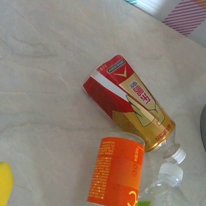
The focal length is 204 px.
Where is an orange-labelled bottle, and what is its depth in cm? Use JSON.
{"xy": [116, 173], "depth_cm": 22.6}
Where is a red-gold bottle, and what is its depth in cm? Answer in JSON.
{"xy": [130, 105], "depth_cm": 27.5}
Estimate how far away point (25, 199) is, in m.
0.22
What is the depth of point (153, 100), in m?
0.29
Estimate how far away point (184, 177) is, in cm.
33.8
